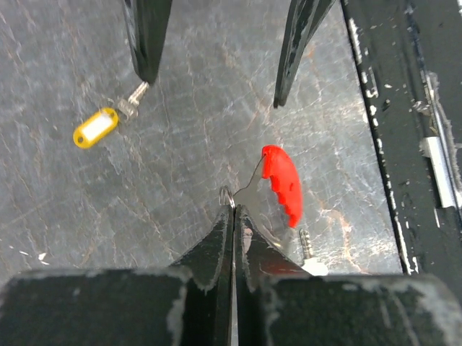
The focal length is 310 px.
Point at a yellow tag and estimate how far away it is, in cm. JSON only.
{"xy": [92, 130], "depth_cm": 29.3}
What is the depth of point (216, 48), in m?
0.306
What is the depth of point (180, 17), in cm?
30.8
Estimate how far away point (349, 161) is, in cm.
29.9
